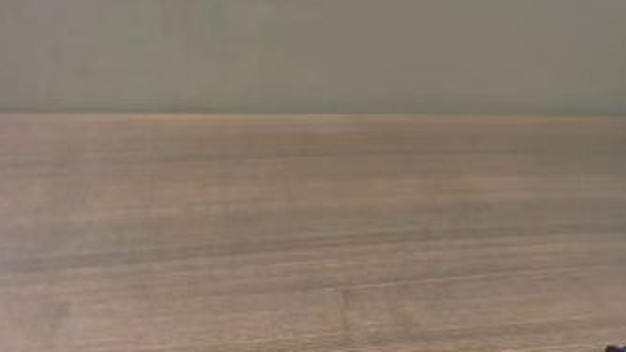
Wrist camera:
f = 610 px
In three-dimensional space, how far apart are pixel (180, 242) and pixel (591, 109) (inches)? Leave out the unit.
19.5
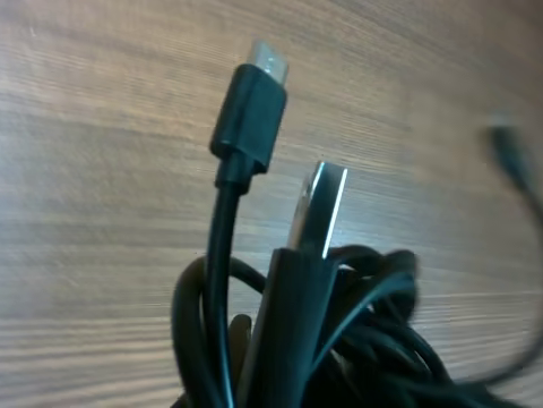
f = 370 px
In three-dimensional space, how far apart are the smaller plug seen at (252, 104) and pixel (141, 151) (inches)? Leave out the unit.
6.9
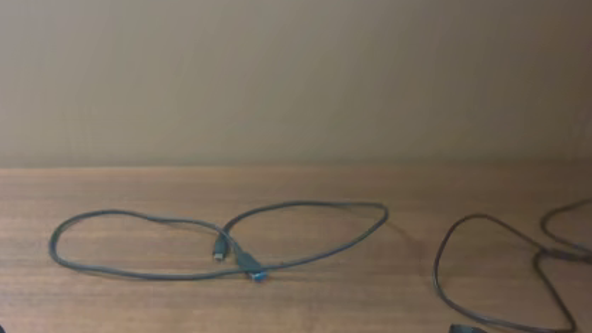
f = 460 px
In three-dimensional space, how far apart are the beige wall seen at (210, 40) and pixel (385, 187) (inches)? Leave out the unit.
11.1
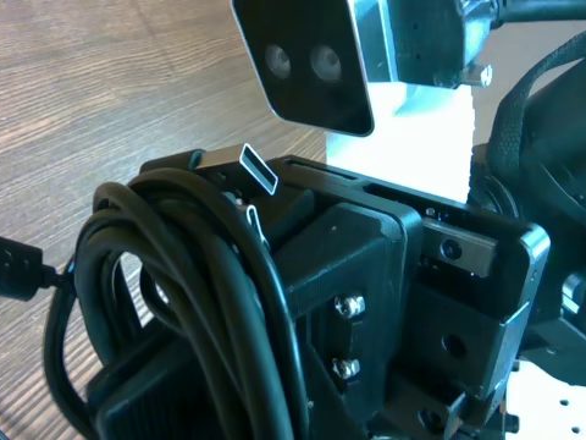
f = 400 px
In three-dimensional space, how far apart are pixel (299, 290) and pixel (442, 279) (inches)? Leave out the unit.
2.0
